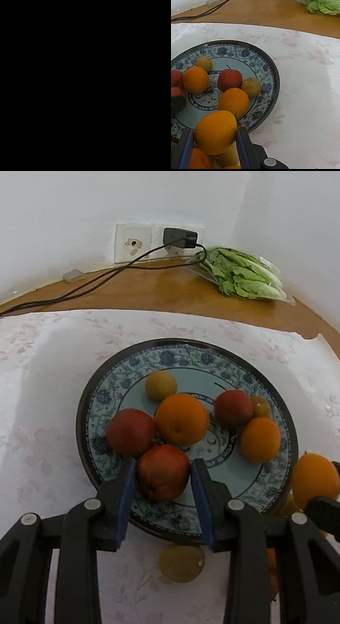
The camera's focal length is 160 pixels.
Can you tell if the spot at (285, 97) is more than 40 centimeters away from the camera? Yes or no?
No.

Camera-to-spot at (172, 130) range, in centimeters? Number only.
16.5

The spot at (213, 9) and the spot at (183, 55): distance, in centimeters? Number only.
22.4

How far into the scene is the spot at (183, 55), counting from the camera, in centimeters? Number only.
24.4

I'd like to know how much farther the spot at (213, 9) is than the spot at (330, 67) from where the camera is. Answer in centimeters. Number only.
16.9

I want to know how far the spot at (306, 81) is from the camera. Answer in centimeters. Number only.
21.8

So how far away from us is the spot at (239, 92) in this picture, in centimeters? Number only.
17.1

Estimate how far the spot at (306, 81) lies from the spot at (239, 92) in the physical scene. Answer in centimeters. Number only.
10.0

